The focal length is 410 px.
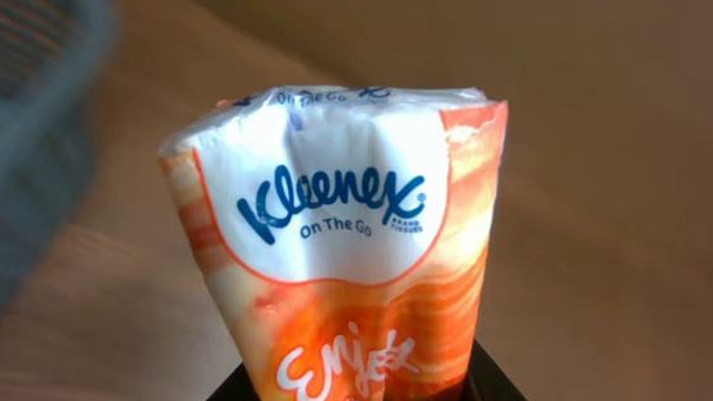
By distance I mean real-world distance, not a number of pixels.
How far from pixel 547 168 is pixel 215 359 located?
25.96 inches

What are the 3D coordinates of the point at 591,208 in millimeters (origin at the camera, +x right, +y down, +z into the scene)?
(481, 17, 833)

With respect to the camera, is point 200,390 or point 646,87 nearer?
point 200,390

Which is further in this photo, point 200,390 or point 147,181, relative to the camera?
point 147,181

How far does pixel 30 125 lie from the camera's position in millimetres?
280

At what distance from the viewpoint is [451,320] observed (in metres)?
0.07

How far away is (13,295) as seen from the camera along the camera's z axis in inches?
16.68

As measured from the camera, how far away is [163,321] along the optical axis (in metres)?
0.47

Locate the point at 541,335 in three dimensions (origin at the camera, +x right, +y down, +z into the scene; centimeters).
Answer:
(31.3, 22.9, 68.2)

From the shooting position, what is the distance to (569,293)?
737mm

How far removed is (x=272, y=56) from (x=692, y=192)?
2.516 ft

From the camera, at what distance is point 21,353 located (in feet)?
1.35

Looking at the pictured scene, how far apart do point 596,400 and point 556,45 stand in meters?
0.58

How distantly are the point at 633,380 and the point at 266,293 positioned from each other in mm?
903

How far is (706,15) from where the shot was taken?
18.27 inches

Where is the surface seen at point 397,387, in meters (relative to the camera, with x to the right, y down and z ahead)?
(0.007, 0.033, 0.070)

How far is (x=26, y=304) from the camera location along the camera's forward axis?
0.43 metres

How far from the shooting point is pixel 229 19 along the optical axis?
0.64 m

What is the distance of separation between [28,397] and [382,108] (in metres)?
0.53

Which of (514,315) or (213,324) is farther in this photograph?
(514,315)

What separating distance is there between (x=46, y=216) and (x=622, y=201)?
941mm

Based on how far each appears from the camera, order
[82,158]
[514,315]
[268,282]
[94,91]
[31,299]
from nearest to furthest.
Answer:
[268,282] → [31,299] → [82,158] → [94,91] → [514,315]

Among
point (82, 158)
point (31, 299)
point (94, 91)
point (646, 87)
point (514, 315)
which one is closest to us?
point (31, 299)
